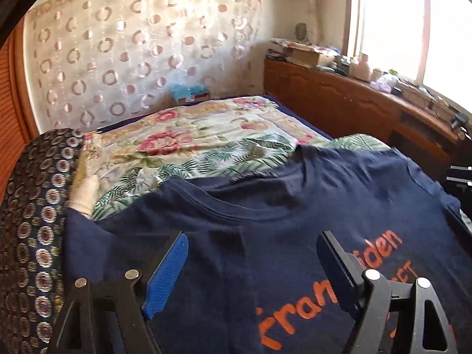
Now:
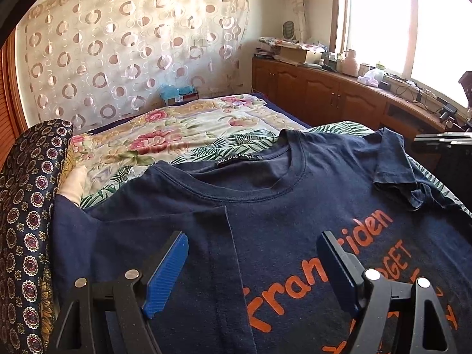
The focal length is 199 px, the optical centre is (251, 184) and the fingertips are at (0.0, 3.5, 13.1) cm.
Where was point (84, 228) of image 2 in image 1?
[97, 241]
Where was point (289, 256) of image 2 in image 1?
[301, 278]
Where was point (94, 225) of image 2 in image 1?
[107, 238]
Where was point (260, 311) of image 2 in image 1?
[272, 330]
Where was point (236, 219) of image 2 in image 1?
[250, 239]
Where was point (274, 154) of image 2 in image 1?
[288, 170]
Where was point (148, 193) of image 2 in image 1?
[163, 209]
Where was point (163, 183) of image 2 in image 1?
[178, 199]
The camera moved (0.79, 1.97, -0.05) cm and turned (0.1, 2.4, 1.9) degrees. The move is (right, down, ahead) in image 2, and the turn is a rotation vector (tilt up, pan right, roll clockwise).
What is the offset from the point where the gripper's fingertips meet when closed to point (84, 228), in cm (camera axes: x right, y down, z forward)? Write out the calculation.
In image 1: (97, 241)
Lens distortion: too large to triangulate
Depth ~ 13.2 cm
Right of the camera ~ -15.5 cm
Down from the camera ~ 4.1 cm
Offset = (right, down, depth) - fingertips = (-15.5, 4.1, 13.2) - (0.0, 3.5, 13.1) = (-15.5, 0.6, 0.1) cm
Is that point where the fingertips would close? no
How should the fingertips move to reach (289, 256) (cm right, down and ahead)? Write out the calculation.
In image 1: (301, 278)
Lens distortion: too large to triangulate
Depth ~ 15.6 cm
Right of the camera ~ 3.2 cm
Down from the camera ~ 6.1 cm
Offset = (right, down, depth) - fingertips = (3.2, 6.1, 15.6) - (0.0, 3.5, 13.1) = (3.2, 2.6, 2.5) cm
Is that point where the fingertips would close? no
